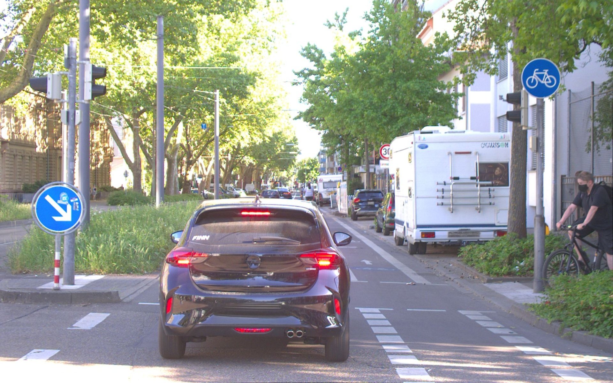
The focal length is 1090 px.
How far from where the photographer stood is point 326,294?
8929mm

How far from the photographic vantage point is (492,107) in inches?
2030

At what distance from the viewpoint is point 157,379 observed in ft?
29.6

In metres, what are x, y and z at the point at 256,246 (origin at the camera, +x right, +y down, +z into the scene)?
(-0.39, 0.48, 8.99)

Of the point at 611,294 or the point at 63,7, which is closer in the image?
the point at 611,294

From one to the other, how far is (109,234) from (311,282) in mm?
12902

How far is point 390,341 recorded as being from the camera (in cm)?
1161

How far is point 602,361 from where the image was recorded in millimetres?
10613

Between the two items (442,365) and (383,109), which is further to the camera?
(383,109)

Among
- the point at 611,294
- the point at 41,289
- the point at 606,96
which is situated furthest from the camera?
the point at 606,96

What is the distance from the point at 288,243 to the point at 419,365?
6.13ft

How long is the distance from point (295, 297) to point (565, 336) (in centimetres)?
430

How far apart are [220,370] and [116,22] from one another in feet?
131

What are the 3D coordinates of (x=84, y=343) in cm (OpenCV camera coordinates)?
(-220, 155, 1094)

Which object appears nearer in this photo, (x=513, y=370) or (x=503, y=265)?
(x=513, y=370)

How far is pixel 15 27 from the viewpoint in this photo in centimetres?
4990

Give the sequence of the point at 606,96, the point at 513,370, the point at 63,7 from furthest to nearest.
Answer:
1. the point at 63,7
2. the point at 606,96
3. the point at 513,370

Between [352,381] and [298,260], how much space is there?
1.13m

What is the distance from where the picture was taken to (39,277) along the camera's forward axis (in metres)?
18.2

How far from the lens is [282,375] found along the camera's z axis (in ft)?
30.6

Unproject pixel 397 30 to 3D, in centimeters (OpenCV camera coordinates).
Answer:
(358, -602, 4207)

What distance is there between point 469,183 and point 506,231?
4.39 ft

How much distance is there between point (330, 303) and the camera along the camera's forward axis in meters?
8.97
